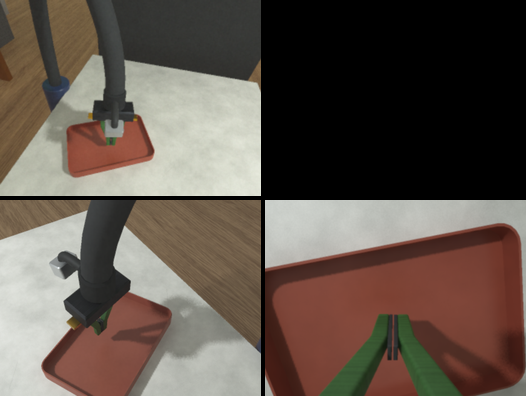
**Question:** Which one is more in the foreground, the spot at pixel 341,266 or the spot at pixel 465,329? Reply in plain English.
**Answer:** Pretty sure it's the spot at pixel 341,266.

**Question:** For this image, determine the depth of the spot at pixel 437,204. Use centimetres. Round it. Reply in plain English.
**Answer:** It's roughly 13 cm from the lens.

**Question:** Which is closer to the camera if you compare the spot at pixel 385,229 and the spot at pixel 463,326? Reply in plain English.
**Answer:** The spot at pixel 385,229 is nearer the lens.

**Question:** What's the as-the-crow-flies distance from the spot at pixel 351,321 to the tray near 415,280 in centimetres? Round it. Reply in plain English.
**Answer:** It's about 7 cm.

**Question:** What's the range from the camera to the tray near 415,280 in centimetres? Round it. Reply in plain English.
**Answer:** Looks like 14 cm.

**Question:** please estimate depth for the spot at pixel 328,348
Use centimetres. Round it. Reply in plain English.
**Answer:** Close to 15 cm.

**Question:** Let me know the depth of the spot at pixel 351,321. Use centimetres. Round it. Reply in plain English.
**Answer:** Around 15 cm.

